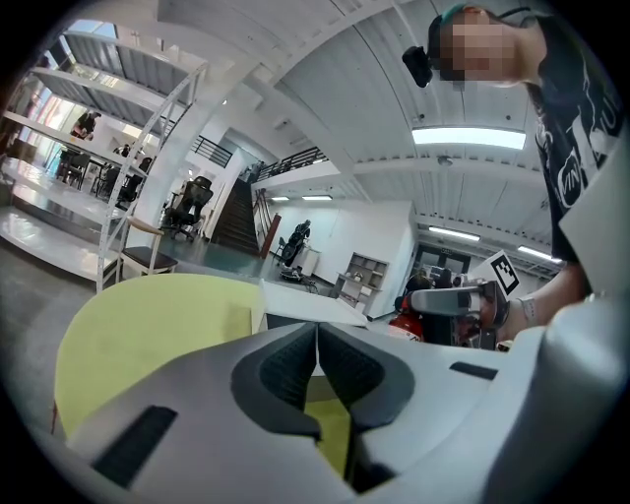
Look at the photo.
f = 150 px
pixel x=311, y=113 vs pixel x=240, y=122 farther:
Pixel x=240, y=122.
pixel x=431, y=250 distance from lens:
4.29 metres.
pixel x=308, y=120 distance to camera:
1.80 metres.
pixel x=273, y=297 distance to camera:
0.27 metres.
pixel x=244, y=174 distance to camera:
6.47 metres.
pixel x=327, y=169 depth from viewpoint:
3.07 metres.
